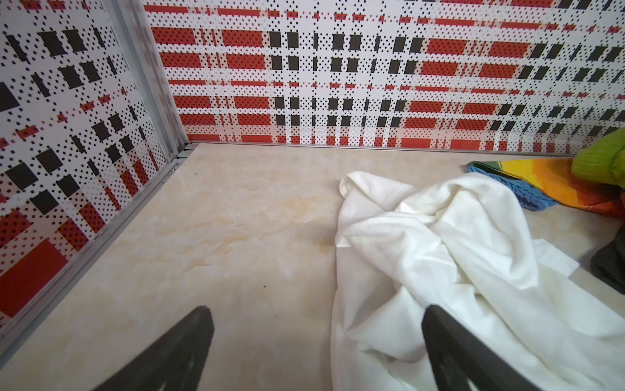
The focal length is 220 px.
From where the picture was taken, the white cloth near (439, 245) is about 16.8 centimetres away.
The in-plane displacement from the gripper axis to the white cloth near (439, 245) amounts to 9.7 centimetres to the right and 2.1 centimetres down.
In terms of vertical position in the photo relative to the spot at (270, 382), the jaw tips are further up.
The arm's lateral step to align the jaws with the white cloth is 9.7 centimetres to the right.
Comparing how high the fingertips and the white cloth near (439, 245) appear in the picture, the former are lower.
